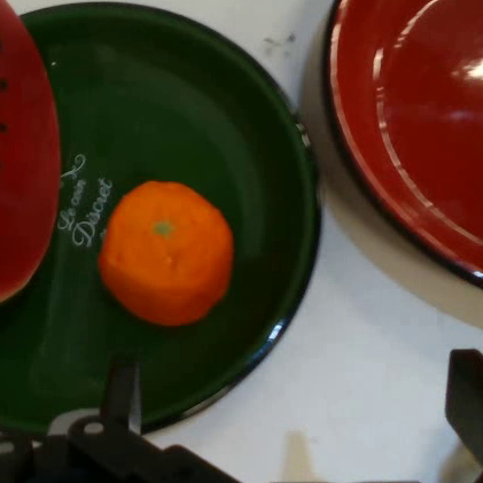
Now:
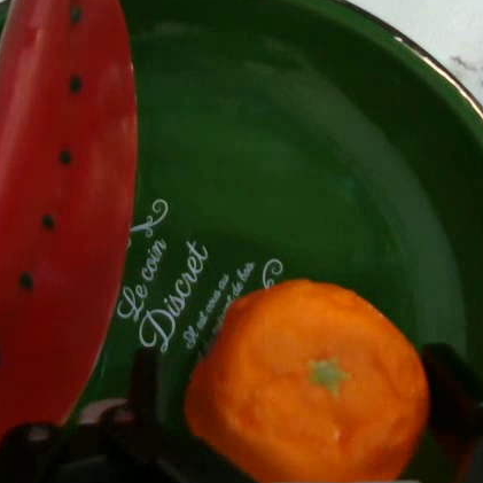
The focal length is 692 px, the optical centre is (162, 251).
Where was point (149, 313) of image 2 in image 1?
[78, 224]
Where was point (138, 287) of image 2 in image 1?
[69, 209]
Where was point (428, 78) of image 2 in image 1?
[228, 54]
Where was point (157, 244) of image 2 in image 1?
[80, 182]
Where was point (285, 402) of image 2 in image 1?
[138, 246]
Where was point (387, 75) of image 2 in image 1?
[206, 55]
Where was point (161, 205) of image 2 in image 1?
[80, 158]
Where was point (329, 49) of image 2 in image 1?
[171, 44]
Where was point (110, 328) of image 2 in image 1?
[53, 235]
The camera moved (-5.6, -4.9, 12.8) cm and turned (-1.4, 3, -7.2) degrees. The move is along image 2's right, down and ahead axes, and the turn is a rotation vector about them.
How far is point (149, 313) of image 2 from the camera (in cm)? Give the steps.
Match in image 1: (78, 224)
Lens distortion: small
With the camera's turn undone = (78, 224) rotated by (1.4, -3, 7.2) degrees = (46, 194)
Disparity in y = 194 - 313 = -119 px
Pixels from centre = 194 - 251 = -57 px
Depth = (focal length · move down - pixels from centre · move ahead) / disparity = (692 · (-4.9) - (-57) · 12.8) / (-119) = (-3390.8 - (-729.6)) / (-119) = -2661.2 / (-119) = 22.4 cm
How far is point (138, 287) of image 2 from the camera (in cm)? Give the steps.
Match in image 1: (69, 209)
Lens distortion: small
With the camera's turn undone = (69, 209) rotated by (1.4, -3, 7.2) degrees = (39, 178)
Disparity in y = 178 - 287 = -109 px
Pixels from centre = 178 - 251 = -73 px
Depth = (focal length · move down - pixels from centre · move ahead) / disparity = (692 · (-4.9) - (-73) · 12.8) / (-109) = (-3390.8 - (-934.4)) / (-109) = -2456.4 / (-109) = 22.5 cm
